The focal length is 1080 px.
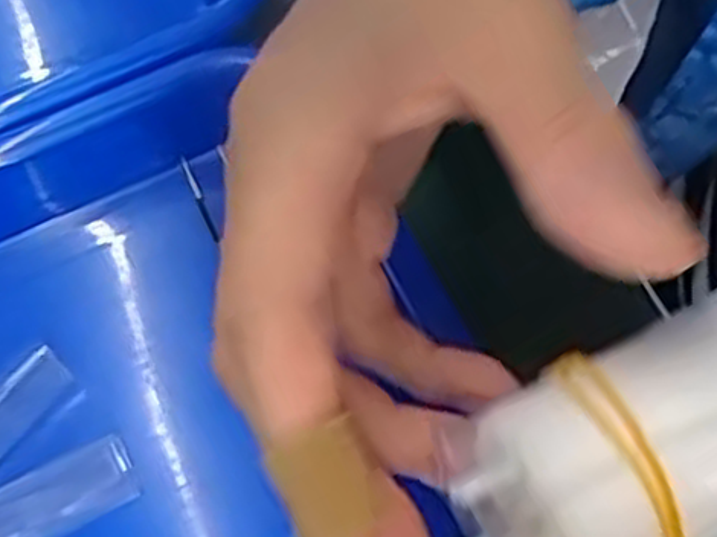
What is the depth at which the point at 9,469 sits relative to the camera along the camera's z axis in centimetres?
28.2

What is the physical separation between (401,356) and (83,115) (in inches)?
4.91

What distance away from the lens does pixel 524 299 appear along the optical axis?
26.8 cm

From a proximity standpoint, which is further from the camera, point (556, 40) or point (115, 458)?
point (115, 458)

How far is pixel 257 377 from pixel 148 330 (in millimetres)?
125

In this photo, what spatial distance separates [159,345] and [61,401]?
3.1cm

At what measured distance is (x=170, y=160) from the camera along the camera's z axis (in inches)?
12.67

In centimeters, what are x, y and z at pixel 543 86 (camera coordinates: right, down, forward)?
(3.3, -3.3, 19.3)

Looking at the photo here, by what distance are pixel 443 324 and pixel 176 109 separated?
0.106 metres

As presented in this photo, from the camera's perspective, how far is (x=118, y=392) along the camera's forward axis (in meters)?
0.294

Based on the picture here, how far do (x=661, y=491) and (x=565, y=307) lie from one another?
0.306 ft

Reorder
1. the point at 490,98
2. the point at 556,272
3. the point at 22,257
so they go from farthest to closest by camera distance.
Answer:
the point at 22,257 > the point at 556,272 > the point at 490,98

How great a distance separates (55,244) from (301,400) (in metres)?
0.156

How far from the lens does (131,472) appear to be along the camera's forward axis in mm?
284

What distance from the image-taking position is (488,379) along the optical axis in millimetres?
238

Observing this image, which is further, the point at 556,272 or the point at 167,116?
the point at 167,116

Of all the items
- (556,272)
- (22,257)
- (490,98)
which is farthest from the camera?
(22,257)

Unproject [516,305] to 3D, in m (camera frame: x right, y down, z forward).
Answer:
(0.038, 0.009, 0.267)

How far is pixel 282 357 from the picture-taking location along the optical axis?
18.6 cm

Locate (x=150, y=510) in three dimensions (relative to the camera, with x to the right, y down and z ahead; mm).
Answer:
(-54, 62, 281)

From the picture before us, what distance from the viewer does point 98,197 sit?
0.318m

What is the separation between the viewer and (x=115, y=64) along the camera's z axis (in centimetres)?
31.2
